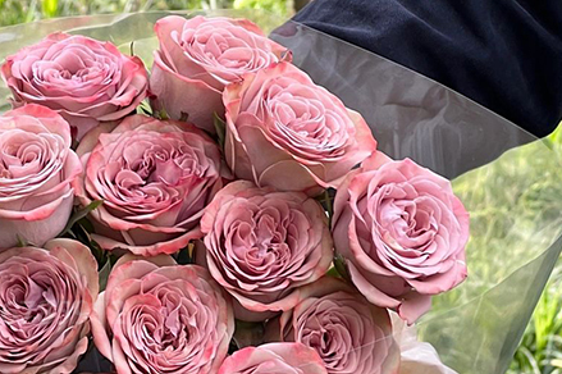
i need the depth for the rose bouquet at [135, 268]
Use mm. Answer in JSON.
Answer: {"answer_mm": 813}
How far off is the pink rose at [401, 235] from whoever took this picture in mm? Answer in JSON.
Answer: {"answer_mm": 807}
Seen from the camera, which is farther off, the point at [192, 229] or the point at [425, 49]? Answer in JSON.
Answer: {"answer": "point at [425, 49]"}
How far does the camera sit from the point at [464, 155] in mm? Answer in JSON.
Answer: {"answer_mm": 951}
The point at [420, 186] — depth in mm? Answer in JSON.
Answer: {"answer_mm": 830}
